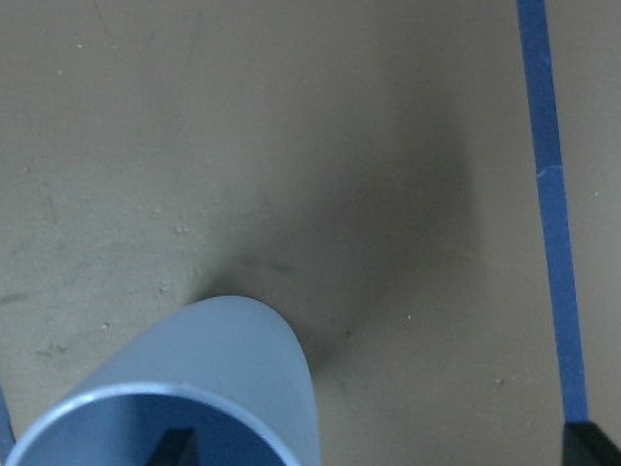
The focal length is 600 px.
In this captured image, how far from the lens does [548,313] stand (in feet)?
0.77

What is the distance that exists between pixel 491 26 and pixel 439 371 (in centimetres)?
13.4

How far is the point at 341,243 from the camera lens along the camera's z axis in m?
0.23

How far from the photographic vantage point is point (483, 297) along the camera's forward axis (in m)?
0.23

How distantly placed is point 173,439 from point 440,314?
0.424ft

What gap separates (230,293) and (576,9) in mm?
167

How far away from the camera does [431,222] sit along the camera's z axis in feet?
0.75

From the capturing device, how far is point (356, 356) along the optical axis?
9.56 inches

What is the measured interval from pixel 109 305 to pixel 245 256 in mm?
59

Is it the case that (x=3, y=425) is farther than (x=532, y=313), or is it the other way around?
(x=3, y=425)

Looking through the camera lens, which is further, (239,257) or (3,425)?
(3,425)

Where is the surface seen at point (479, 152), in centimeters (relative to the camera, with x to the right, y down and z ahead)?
(6.4, -3.0, 22.3)

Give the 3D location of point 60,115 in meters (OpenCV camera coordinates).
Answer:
(-0.094, -0.044, 0.229)

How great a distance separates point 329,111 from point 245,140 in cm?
3.3

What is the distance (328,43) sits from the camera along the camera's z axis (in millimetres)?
218

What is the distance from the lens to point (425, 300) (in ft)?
0.78

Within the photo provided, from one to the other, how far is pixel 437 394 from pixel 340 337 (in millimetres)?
46

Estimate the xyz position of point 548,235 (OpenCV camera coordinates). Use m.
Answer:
(0.092, 0.001, 0.228)

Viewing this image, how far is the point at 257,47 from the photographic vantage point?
220 millimetres

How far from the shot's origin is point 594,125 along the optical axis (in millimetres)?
219
